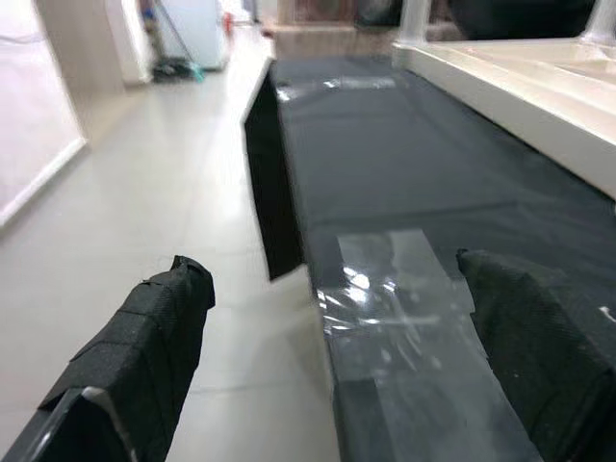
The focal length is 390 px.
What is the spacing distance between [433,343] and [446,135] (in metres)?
0.266

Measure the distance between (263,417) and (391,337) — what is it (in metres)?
0.727

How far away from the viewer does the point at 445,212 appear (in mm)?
267

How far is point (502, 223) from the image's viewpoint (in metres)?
0.254

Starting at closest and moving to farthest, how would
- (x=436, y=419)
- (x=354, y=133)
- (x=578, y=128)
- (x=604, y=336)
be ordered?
(x=604, y=336) → (x=436, y=419) → (x=578, y=128) → (x=354, y=133)

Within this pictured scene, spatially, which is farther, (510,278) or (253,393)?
(253,393)

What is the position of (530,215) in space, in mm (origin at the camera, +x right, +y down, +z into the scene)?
(152, -14, 262)

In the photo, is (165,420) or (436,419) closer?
(165,420)

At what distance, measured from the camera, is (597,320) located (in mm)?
65

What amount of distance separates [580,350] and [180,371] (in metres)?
0.075

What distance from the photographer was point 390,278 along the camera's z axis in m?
0.213

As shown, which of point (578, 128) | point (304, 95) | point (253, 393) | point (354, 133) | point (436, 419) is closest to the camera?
point (436, 419)

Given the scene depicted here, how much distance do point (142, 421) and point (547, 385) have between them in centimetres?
7.3

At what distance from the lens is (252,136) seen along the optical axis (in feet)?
2.489

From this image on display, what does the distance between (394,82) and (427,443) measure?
51.4 cm

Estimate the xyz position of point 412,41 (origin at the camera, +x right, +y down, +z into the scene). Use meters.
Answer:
(0.168, -0.312, 0.614)

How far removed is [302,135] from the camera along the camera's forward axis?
1.278ft

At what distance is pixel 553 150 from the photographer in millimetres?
337

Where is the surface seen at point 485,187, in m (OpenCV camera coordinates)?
(0.136, -0.037, 0.294)

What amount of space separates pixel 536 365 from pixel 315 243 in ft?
0.584

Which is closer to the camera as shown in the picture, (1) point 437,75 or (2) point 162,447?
(2) point 162,447

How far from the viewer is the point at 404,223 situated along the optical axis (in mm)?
256

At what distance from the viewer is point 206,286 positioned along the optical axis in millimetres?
100
